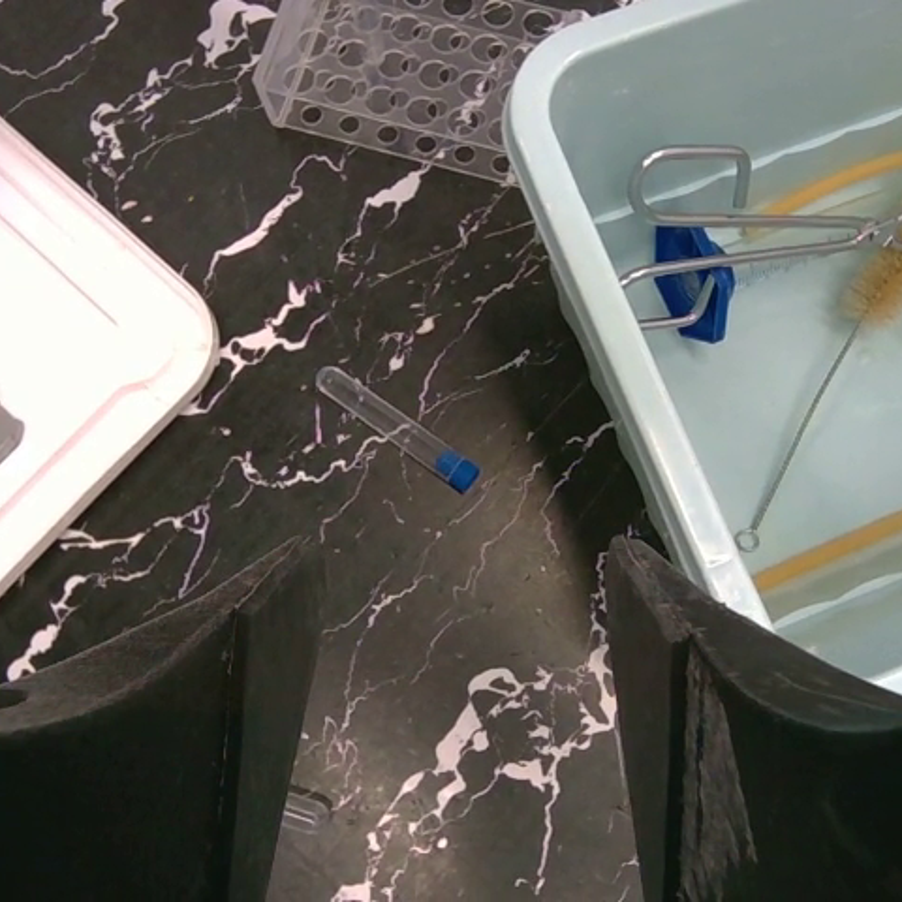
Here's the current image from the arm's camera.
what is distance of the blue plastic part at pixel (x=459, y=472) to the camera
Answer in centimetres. About 35.3 cm.
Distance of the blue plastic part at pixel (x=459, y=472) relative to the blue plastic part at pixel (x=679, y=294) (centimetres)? About 12.3 cm.
